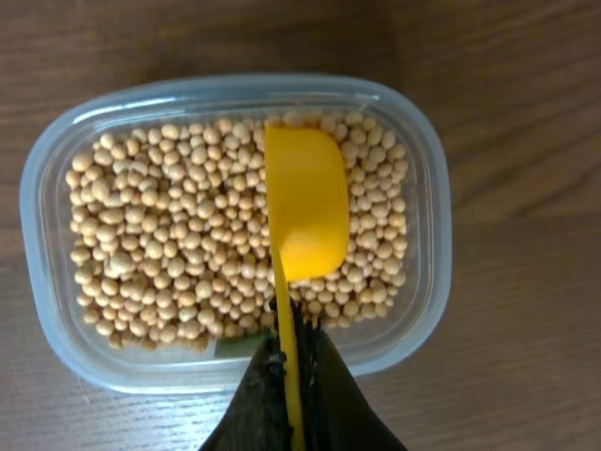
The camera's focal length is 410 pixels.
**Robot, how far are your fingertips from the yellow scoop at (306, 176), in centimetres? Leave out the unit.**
7.4

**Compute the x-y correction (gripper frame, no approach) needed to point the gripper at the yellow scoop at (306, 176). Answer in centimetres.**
0.8 right, 2.6 up

